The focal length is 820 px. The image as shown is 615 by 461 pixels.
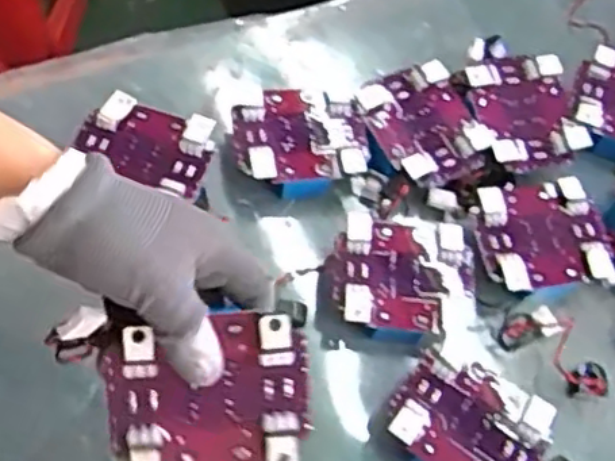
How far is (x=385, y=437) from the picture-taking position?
55.7cm

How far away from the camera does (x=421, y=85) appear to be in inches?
25.83

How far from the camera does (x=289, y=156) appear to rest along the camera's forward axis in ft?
1.988

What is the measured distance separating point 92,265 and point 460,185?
345mm

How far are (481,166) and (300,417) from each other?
296 mm

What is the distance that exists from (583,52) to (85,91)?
42.4 cm

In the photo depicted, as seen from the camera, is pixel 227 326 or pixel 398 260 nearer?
pixel 227 326

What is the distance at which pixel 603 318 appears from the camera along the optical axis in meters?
0.624

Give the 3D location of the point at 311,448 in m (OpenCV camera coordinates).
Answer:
(0.003, 0.147, 0.552)

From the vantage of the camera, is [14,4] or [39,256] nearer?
[39,256]

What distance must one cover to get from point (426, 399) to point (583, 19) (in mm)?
390

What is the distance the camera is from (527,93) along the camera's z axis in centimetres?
66.4

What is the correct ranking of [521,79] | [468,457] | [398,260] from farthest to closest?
[521,79], [398,260], [468,457]

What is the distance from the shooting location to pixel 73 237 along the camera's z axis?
1.194 ft

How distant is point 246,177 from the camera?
2.064ft

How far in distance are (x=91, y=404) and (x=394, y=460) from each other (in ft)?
0.678

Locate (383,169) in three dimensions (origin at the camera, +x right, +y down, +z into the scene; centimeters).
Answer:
(5.8, -4.7, 62.8)

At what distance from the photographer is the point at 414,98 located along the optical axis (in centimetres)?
65.2

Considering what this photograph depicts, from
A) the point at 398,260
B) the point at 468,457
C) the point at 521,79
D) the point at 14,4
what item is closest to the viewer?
the point at 468,457

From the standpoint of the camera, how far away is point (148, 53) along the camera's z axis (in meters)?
0.674

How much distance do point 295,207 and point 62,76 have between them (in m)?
0.212

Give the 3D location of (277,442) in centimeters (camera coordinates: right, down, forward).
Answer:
(-1.5, 10.7, 41.1)

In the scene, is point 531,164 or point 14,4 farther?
point 14,4
